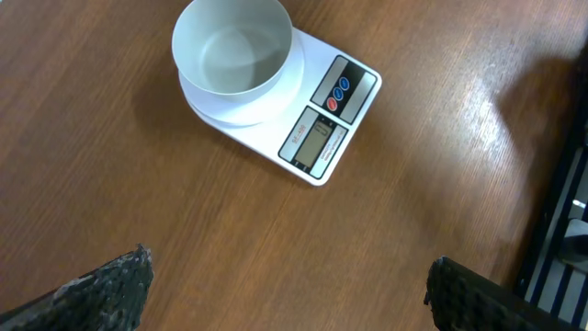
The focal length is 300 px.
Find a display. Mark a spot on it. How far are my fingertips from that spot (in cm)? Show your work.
Where the fingertips would meet: at (291, 271), depth ≈ 9.5 cm
Display: at (307, 155), depth ≈ 33.3 cm
Forward = object depth − fingertip depth = 33.3 − 9.5 = 23.8 cm
Right of the fingertips ≈ 1.5 cm
Down from the fingertips ≈ -4.5 cm
Distance = √(forward² + right² + down²) = √(23.8² + 1.5² + (-4.5)²) = 24.3 cm
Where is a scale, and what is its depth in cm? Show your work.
Pixel: (297, 124)
Edge pixels: (244, 144), (306, 34)
Apparent span = √((306 − 244)² + (144 − 34)²) = 126 px
Actual span ≈ 15.3 cm
Distance = focal length × actual span / apparent span = 300 × 15.3 / 126 = 36.4 cm
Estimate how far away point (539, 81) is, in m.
0.359
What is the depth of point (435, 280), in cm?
9.7
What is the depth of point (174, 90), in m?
0.377
